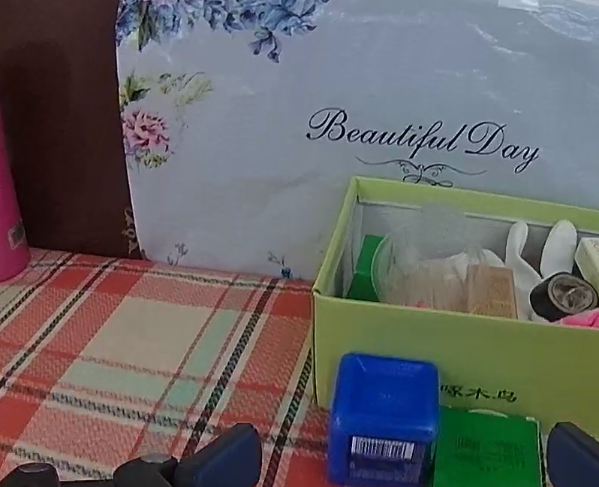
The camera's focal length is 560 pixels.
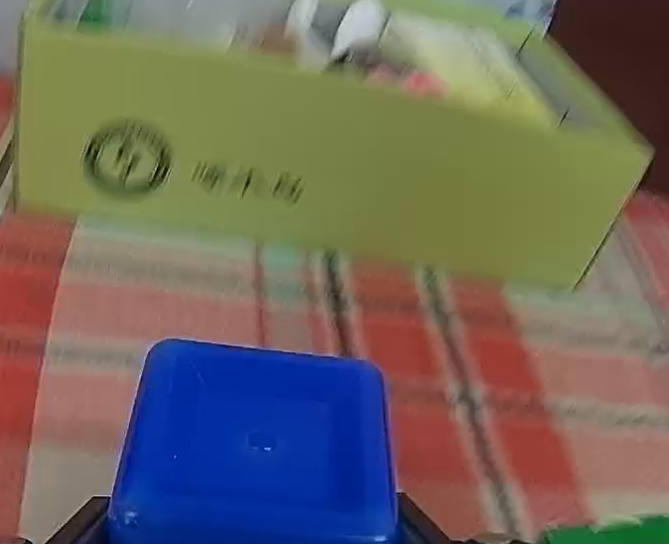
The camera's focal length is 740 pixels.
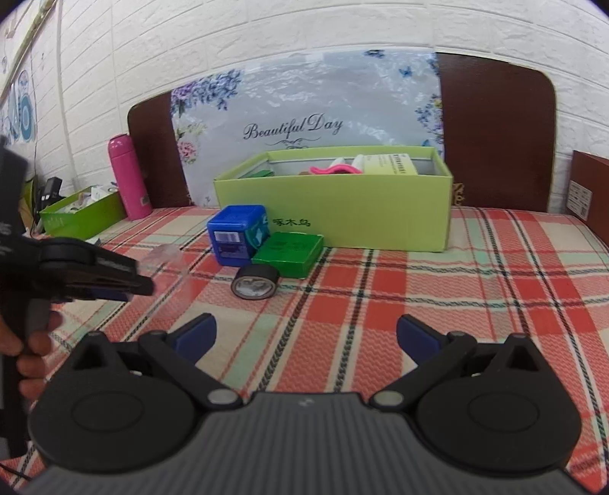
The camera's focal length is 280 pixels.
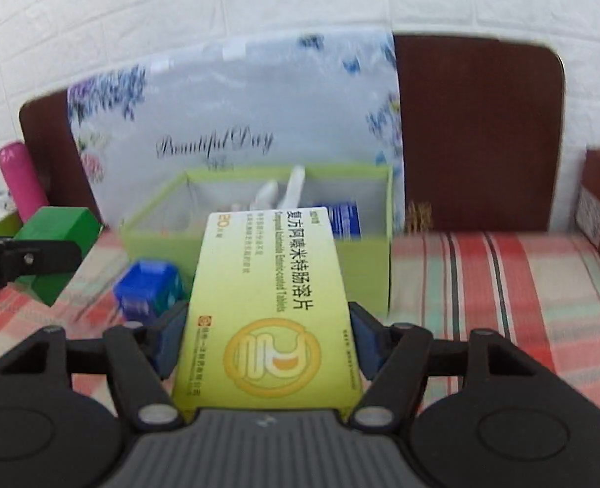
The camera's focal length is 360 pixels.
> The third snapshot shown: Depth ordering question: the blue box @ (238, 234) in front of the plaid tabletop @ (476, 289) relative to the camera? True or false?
False
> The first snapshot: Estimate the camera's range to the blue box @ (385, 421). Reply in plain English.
The range from the camera to the blue box @ (385, 421) is 10.3 inches.
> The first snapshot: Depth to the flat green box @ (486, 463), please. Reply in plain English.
The distance between the lens and the flat green box @ (486, 463) is 10.8 inches.
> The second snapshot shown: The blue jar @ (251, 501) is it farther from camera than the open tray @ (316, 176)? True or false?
False
